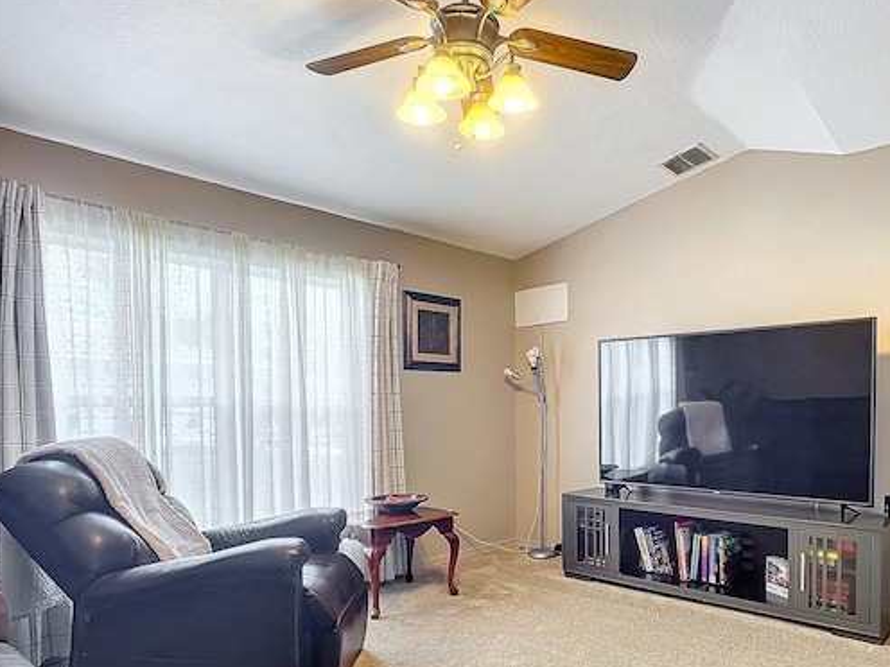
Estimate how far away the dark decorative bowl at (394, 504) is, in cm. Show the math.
Edges: (367, 500), (427, 500)
True span ≈ 32.7 cm
Apparent span = 427 - 367 = 60 px
Focal length ≈ 630 px
Depth = focal length * true span / apparent span = 630 * 32.7 / 60 = 343.4 cm
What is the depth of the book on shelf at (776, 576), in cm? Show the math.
Edges: (776, 555), (776, 602)
True span ≈ 24.1 cm
Apparent span = 602 - 555 = 47 px
Depth = focal length * true span / apparent span = 630 * 24.1 / 47 = 323.0 cm
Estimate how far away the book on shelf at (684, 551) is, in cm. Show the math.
Edges: (683, 520), (683, 582)
True span ≈ 35.2 cm
Apparent span = 582 - 520 = 62 px
Depth = focal length * true span / apparent span = 630 * 35.2 / 62 = 357.7 cm
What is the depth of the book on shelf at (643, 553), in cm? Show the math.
Edges: (641, 526), (650, 574)
True span ≈ 29.0 cm
Apparent span = sqrt((650 - 641)^2 + (574 - 526)^2) = 49 px
Depth = focal length * true span / apparent span = 630 * 29.0 / 49 = 372.9 cm
